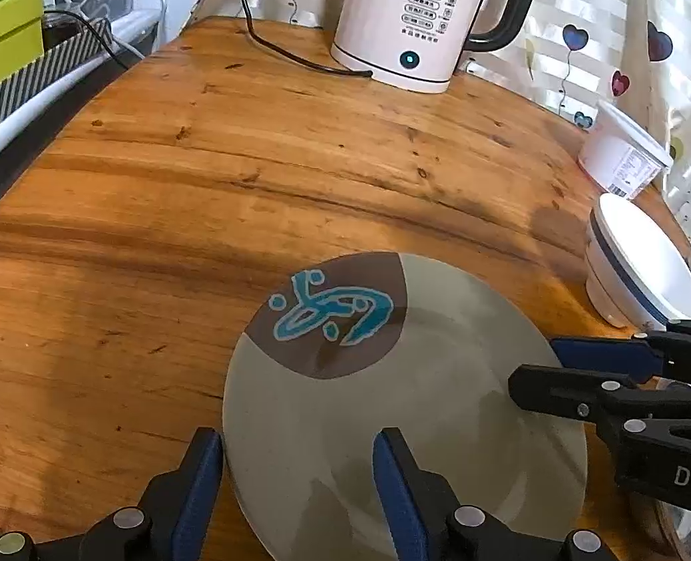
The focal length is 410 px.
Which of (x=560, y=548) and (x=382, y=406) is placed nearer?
(x=560, y=548)

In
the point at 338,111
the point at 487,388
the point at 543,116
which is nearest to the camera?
the point at 487,388

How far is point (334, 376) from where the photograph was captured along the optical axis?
0.479 ft

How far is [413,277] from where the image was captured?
7.09 inches

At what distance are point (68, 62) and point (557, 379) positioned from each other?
0.475m

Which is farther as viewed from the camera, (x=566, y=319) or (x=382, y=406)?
(x=566, y=319)

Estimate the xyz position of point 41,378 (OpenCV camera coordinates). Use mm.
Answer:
(-128, 38, 135)

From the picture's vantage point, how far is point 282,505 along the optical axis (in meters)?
0.104

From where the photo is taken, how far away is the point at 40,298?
15.7 cm

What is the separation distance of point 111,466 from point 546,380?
0.560 feet

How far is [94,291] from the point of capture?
0.550ft

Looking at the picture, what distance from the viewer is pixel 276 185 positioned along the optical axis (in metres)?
0.246

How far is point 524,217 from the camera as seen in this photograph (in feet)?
1.002

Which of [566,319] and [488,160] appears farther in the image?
[488,160]

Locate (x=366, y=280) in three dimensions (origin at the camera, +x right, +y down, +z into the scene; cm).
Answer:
(0.9, 0.0, 17.1)

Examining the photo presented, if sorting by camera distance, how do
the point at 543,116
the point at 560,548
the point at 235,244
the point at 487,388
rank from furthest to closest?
the point at 543,116
the point at 235,244
the point at 487,388
the point at 560,548

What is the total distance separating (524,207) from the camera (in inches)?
12.43

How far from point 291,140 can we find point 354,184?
60mm

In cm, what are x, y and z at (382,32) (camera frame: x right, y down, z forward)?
(4.6, -26.2, 37.2)

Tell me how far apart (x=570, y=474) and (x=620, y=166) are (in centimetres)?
40.4

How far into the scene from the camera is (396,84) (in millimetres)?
411

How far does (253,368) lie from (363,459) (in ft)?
0.158

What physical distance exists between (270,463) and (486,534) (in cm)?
6.8
